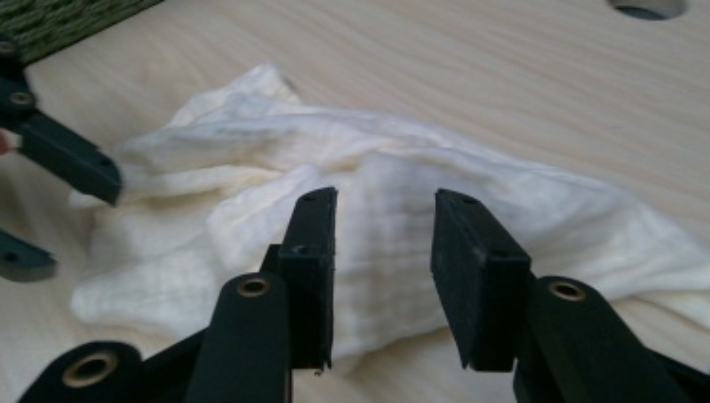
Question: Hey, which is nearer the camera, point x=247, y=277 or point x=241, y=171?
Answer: Point x=247, y=277.

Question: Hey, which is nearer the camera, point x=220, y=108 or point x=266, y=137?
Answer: Point x=266, y=137.

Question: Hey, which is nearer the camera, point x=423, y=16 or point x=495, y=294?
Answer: Point x=495, y=294.

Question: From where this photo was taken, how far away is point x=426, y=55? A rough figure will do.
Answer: Approximately 26 centimetres.

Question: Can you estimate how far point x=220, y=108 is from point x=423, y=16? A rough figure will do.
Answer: Approximately 16 centimetres.

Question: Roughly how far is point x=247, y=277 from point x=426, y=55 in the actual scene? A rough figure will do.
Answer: Approximately 23 centimetres.

